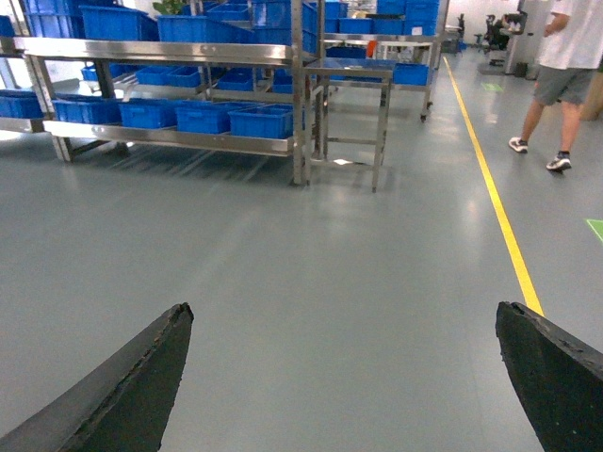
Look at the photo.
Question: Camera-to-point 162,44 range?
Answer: Looks like 87.7 inches.

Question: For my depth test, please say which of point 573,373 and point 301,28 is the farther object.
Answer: Point 301,28, by depth.

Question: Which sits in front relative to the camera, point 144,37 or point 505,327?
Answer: Point 505,327 is closest.

